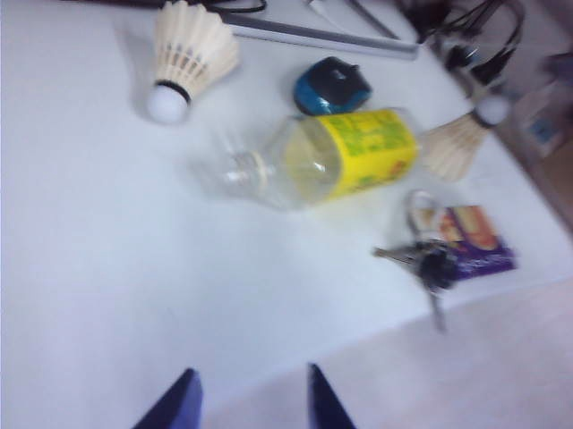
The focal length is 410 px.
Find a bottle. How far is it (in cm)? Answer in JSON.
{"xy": [319, 158], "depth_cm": 27.3}
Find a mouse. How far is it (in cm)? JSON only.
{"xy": [333, 87], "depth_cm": 35.6}
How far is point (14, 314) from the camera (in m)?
0.197
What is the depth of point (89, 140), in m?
0.265
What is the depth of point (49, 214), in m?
0.229
